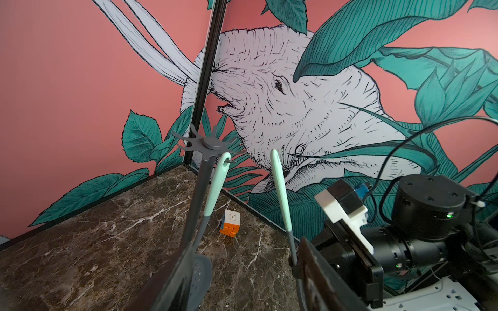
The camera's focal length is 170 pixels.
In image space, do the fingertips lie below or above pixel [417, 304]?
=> Above
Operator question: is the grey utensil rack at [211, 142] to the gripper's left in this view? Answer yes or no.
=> Yes
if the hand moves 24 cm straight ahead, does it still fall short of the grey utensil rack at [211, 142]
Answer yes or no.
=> No
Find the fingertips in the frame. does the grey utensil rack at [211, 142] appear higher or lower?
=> Higher
